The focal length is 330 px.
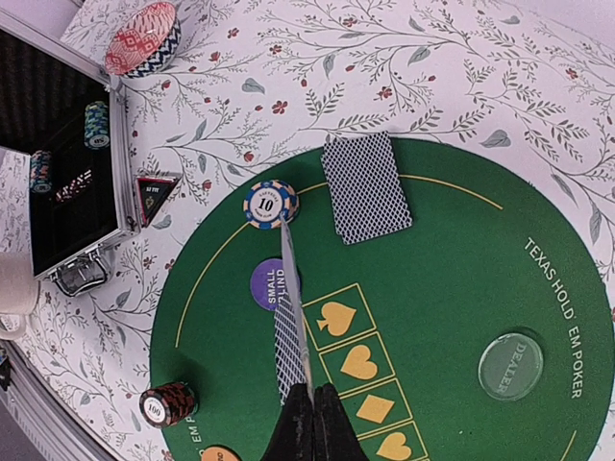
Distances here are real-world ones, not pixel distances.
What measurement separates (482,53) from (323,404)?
13.93 inches

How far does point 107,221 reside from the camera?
338 millimetres

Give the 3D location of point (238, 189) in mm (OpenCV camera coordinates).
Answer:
(-69, -38, 314)

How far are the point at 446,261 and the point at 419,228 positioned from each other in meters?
0.037

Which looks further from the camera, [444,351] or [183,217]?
[183,217]

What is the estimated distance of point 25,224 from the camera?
0.411m

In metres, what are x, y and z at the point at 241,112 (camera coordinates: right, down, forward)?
(-0.072, -0.123, 0.330)

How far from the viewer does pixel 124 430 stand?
12.22 inches

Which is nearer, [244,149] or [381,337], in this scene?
[381,337]

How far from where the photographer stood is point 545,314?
0.229 m

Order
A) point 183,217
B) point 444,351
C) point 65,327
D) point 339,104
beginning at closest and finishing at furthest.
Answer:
point 444,351, point 339,104, point 183,217, point 65,327

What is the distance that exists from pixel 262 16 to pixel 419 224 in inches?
12.27

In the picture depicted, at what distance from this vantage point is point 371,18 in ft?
1.026

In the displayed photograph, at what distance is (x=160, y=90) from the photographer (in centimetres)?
36.7

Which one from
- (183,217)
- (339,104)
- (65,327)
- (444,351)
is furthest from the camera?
(65,327)

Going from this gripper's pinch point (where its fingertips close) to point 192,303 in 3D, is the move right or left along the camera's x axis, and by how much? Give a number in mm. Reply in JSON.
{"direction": "left", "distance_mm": 118}

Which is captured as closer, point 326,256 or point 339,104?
point 326,256

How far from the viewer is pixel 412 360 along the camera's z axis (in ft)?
0.828

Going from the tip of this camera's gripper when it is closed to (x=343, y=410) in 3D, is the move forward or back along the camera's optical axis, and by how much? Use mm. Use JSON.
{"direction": "back", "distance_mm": 19}

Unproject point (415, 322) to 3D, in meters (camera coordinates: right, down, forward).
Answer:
(0.089, 0.078, 0.257)

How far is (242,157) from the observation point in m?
0.321

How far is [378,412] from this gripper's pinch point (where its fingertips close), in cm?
20.1

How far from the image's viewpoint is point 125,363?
1.055 feet

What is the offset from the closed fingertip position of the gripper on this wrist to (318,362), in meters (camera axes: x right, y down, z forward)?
(0.007, 0.065, 0.178)

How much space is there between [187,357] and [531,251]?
0.343 m

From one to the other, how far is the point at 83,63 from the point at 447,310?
477 mm

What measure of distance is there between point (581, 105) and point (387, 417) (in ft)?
1.202
